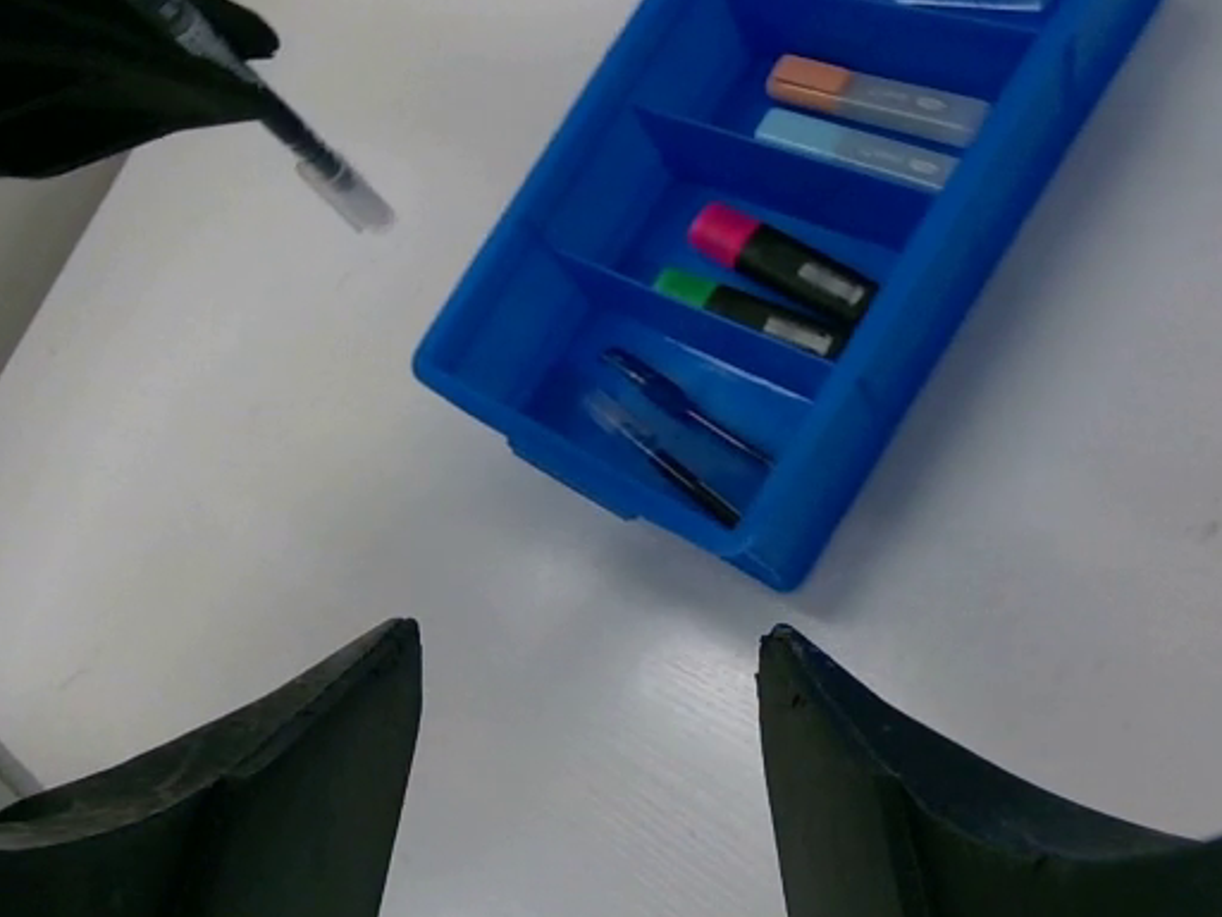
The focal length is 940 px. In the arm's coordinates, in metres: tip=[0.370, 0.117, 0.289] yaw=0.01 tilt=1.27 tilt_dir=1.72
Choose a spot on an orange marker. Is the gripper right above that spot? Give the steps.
Orange marker: at (872, 94)
Going straight down, the gripper lands at: (882, 792)
Error right in the picture ≈ 0.032 m
Error up in the picture ≈ 0.326 m
Picture right, in the arm's axes = (cos(yaw), sin(yaw)) = (cos(0.01), sin(0.01)) = (1.000, 0.010)
Picture up, in the arm's axes = (-sin(yaw), cos(yaw)) = (-0.010, 1.000)
Move = error right * picture right + error up * picture up = 0.032 * (1.000, 0.010) + 0.326 * (-0.010, 1.000) = (0.029, 0.326) m
Goal = tip + move = (0.370, 0.117) + (0.029, 0.326) = (0.399, 0.443) m
Distance to move = sqrt(0.029^2 + 0.326^2) = 0.327 m
Lined up (within 0.02 m)? 0.327 >= 0.02, so no
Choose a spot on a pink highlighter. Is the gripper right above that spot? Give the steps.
Pink highlighter: at (774, 256)
Going straight down, the gripper lands at: (882, 792)
Error right in the picture ≈ -0.023 m
Error up in the picture ≈ 0.247 m
Picture right, in the arm's axes = (cos(yaw), sin(yaw)) = (cos(0.01), sin(0.01)) = (1.000, 0.010)
Picture up, in the arm's axes = (-sin(yaw), cos(yaw)) = (-0.010, 1.000)
Move = error right * picture right + error up * picture up = -0.023 * (1.000, 0.010) + 0.247 * (-0.010, 1.000) = (-0.025, 0.247) m
Goal = tip + move = (0.370, 0.117) + (-0.025, 0.247) = (0.345, 0.364) m
Distance to move = sqrt((-0.025)^2 + 0.247^2) = 0.248 m
Lined up (within 0.02 m)? 0.248 >= 0.02, so no
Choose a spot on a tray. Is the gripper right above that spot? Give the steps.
Tray: at (602, 481)
Going straight down, the gripper lands at: (882, 792)
Error right in the picture ≈ -0.086 m
Error up in the picture ≈ 0.119 m
Picture right, in the arm's axes = (cos(yaw), sin(yaw)) = (cos(0.01), sin(0.01)) = (1.000, 0.010)
Picture up, in the arm's axes = (-sin(yaw), cos(yaw)) = (-0.010, 1.000)
Move = error right * picture right + error up * picture up = -0.086 * (1.000, 0.010) + 0.119 * (-0.010, 1.000) = (-0.087, 0.118) m
Goal = tip + move = (0.370, 0.117) + (-0.087, 0.118) = (0.283, 0.235) m
Distance to move = sqrt((-0.087)^2 + 0.118^2) = 0.147 m
Lined up (within 0.02 m)? 0.147 >= 0.02, so no
